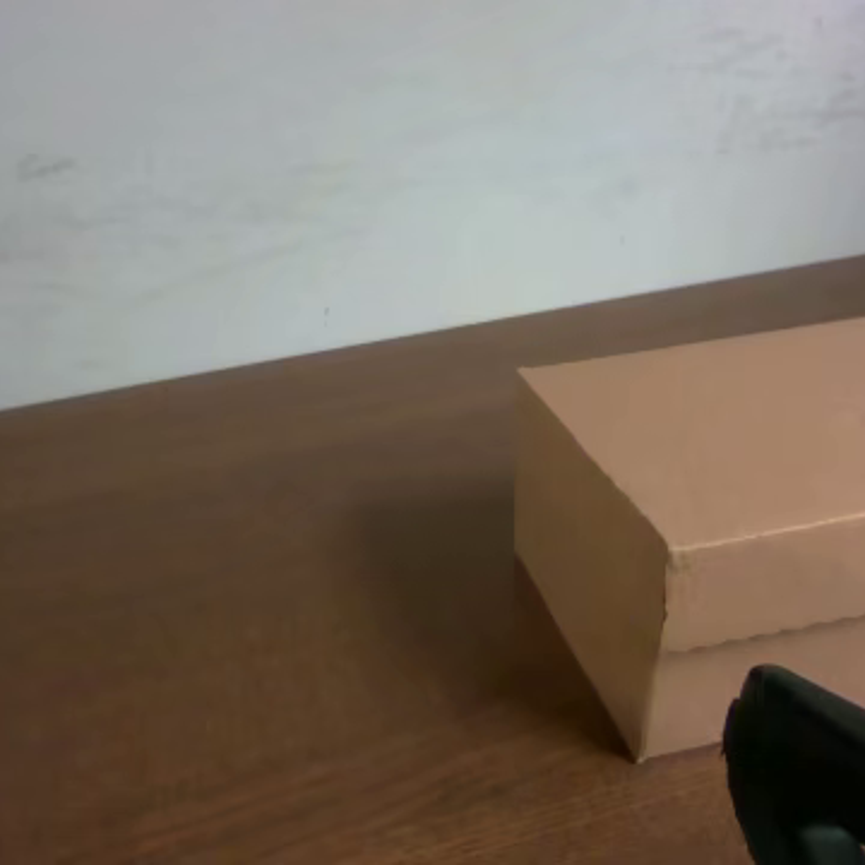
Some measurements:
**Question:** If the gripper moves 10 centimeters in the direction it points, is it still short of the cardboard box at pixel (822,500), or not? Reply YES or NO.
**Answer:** YES

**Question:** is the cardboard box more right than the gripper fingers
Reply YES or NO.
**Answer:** YES

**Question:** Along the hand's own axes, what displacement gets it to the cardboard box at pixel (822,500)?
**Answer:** right: 14.7 centimeters, down: 5.6 centimeters and forward: 14.2 centimeters

